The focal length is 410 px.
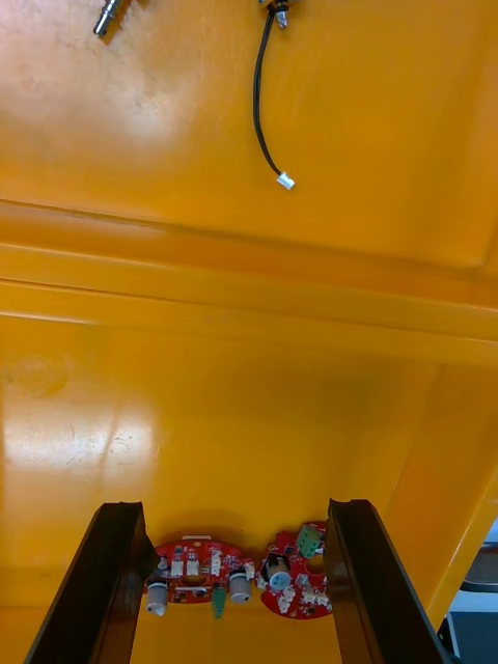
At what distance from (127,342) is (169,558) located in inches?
6.33

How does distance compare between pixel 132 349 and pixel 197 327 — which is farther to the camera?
pixel 132 349

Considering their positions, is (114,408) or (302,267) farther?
(114,408)

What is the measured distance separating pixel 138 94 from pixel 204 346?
136 millimetres

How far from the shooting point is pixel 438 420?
0.872ft

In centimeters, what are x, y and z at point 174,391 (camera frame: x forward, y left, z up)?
(25.4, 4.0, -4.3)

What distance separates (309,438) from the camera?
0.28 m

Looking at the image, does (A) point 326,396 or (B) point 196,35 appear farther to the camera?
(A) point 326,396

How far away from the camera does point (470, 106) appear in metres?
0.21

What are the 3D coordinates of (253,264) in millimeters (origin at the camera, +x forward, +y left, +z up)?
(184, -7, 26)

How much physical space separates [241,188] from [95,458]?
0.19 meters

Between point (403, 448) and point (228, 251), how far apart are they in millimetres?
196

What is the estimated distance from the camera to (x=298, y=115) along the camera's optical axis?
204 millimetres

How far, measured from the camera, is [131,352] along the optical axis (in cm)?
24.1

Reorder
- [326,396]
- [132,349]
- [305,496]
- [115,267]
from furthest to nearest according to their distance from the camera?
[305,496], [326,396], [132,349], [115,267]

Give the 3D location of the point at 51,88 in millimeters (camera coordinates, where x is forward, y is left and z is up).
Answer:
(190, 88, 110)

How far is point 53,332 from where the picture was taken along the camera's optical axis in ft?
0.76

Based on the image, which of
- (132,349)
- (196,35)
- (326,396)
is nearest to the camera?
(196,35)

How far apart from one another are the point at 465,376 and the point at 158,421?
0.19 m

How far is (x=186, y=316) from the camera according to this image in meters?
0.17

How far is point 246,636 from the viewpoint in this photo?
323 millimetres

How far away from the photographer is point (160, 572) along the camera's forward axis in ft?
0.94

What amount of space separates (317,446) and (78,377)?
0.537 ft
